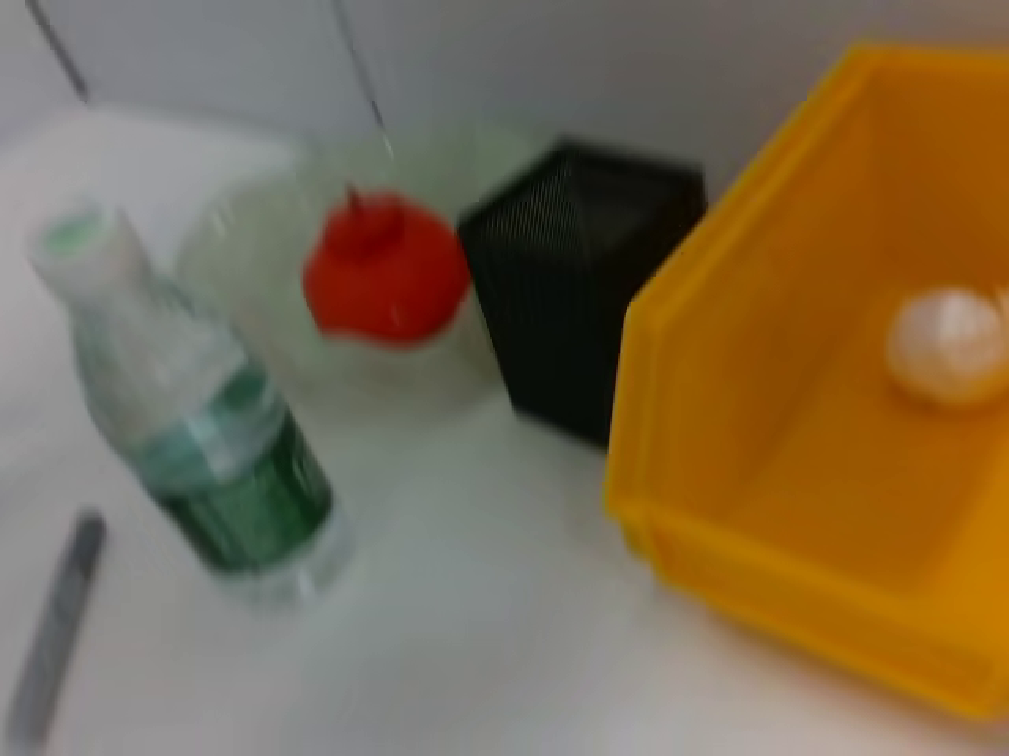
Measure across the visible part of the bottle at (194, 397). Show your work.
Actual size ≈ 5.5 cm
Edge pixels: (120, 455), (250, 355)
Size in pixels = √((250 − 120)² + (455 − 355)²) = 164 px
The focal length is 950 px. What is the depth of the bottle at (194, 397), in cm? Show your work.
Distance from the camera = focal length × actual size ÷ size in pixels = 950 × 5.5 ÷ 164 = 31.9 cm
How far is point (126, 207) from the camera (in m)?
0.711
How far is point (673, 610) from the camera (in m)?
0.352
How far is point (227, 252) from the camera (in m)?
0.538
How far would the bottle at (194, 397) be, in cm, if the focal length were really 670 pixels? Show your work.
Distance from the camera = focal length × actual size ÷ size in pixels = 670 × 5.5 ÷ 164 = 22.5 cm
